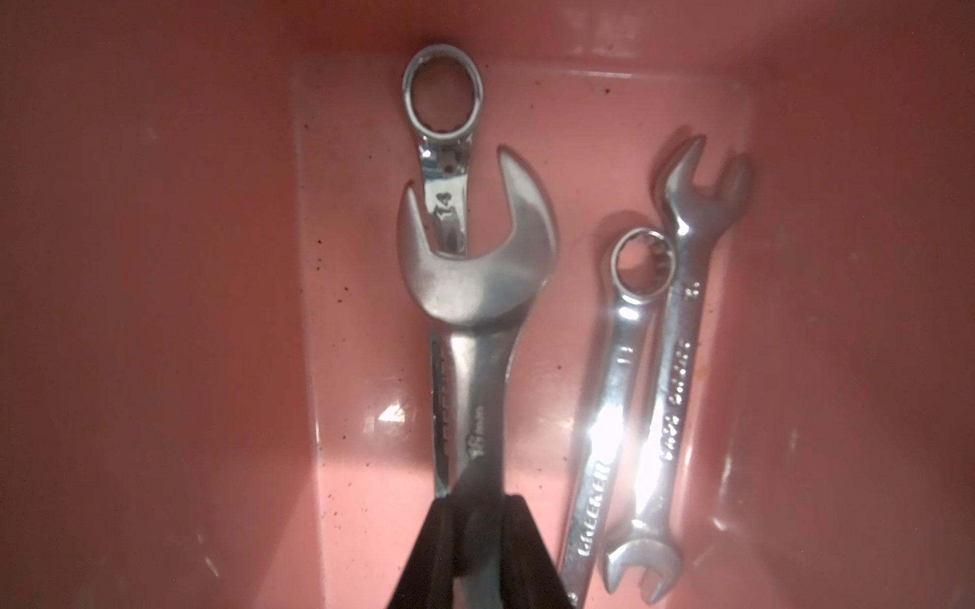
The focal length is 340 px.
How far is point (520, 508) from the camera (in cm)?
8.4
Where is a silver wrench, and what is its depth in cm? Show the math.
Pixel: (635, 305)
Endpoints: (562, 554), (649, 228)
Size in the image = sqrt((649 - 562)^2 + (554 - 228)^2) = 337 px
Physical size: about 11.4 cm
Distance from the camera = focal length * physical size / size in the image = 340 * 11.4 / 337 = 11.5 cm
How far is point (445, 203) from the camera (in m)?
0.101
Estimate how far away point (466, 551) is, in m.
0.077
